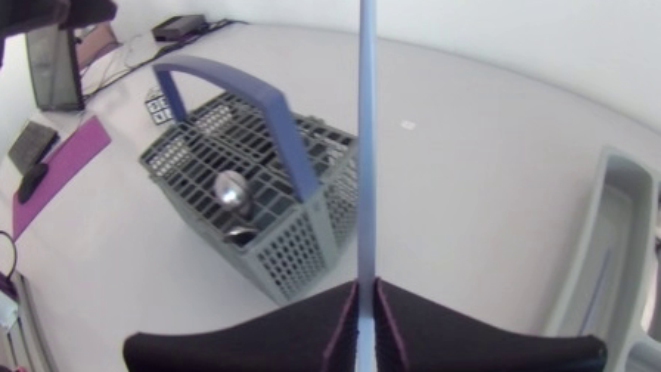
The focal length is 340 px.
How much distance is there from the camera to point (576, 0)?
1.306 feet

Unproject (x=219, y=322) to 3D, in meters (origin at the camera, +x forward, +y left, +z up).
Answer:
(0.327, 0.123, -0.144)

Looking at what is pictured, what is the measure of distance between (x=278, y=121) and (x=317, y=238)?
123mm

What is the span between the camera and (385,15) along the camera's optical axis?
687mm

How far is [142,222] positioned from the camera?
44.9 centimetres

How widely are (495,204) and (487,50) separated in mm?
392

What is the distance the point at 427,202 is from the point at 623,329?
0.268m

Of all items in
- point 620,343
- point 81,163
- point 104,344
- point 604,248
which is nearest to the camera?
point 620,343

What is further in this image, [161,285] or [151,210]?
[151,210]

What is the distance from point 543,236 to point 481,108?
9.98 inches

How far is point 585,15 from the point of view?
0.403 metres

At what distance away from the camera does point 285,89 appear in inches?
24.49

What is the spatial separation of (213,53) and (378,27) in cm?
45.0

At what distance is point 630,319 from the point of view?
19.7cm

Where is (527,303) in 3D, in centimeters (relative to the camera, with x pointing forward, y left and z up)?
(28.0, -19.6, -11.8)

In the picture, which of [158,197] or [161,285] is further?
[158,197]

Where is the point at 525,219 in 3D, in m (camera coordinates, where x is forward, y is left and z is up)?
(0.347, -0.230, -0.038)

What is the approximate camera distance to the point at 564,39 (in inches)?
18.22

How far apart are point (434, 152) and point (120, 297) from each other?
47.3 centimetres

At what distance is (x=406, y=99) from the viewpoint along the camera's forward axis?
1.767ft

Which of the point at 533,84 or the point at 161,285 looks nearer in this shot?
the point at 161,285

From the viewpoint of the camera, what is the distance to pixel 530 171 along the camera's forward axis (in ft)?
1.291

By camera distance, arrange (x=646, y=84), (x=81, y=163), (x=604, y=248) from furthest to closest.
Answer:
(x=81, y=163) > (x=646, y=84) > (x=604, y=248)
